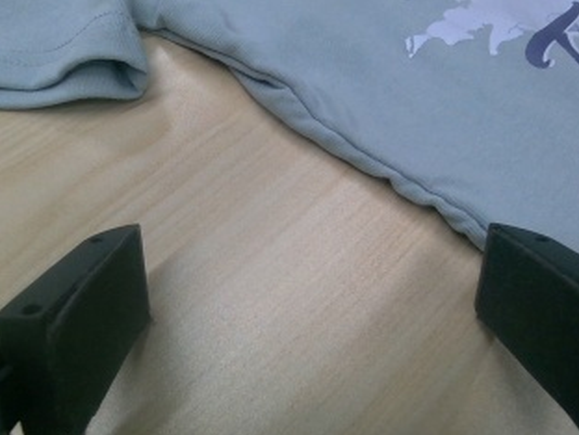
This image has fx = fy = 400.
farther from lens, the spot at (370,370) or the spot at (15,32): the spot at (15,32)
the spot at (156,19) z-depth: 5.6 inches
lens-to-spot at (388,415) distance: 3.6 inches
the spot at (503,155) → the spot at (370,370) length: 3.0 inches
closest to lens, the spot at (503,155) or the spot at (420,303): the spot at (420,303)
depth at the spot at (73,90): 4.9 inches
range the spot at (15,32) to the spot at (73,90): 1.9 inches
